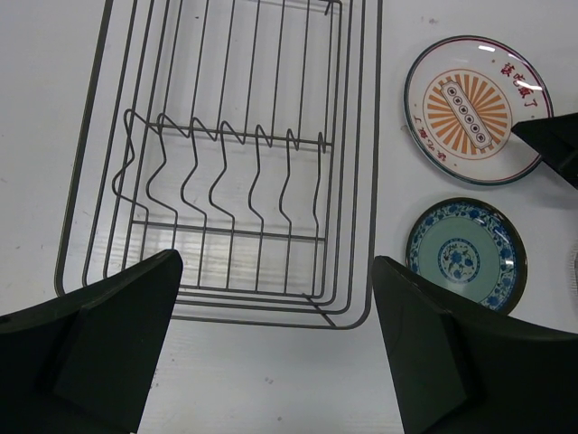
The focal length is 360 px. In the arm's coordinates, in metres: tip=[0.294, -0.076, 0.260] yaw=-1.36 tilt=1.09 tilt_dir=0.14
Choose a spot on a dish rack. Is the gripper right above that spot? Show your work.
Dish rack: at (228, 149)
Going straight down, the gripper lands at: (253, 280)
Error right in the image ~ -0.033 m
Error up in the image ~ 0.148 m
Image right, in the arm's axes = (cos(yaw), sin(yaw)) = (cos(-1.36), sin(-1.36)) = (0.209, -0.978)
Image up, in the arm's axes = (-sin(yaw), cos(yaw)) = (0.978, 0.209)
Move = error right * image right + error up * image up = -0.033 * (0.209, -0.978) + 0.148 * (0.978, 0.209) = (0.138, 0.063) m
Target = tip + move = (0.294, -0.076) + (0.138, 0.063) = (0.432, -0.013) m
Length of the move = sqrt(0.138**2 + 0.063**2) = 0.152 m
Lined up (within 0.02 m)? 0.152 >= 0.02, so no
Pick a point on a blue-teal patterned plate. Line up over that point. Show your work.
Blue-teal patterned plate: at (464, 246)
Going straight down, the gripper lands at: (253, 280)
Error right in the image ~ 0.251 m
Error up in the image ~ 0.041 m
Image right, in the arm's axes = (cos(yaw), sin(yaw)) = (cos(-1.36), sin(-1.36)) = (0.209, -0.978)
Image up, in the arm's axes = (-sin(yaw), cos(yaw)) = (0.978, 0.209)
Move = error right * image right + error up * image up = 0.251 * (0.209, -0.978) + 0.041 * (0.978, 0.209) = (0.093, -0.237) m
Target = tip + move = (0.294, -0.076) + (0.093, -0.237) = (0.387, -0.313) m
Length of the move = sqrt(0.093**2 + (-0.237)**2) = 0.255 m
Lined up to begin with (within 0.02 m)? 0.255 >= 0.02, so no
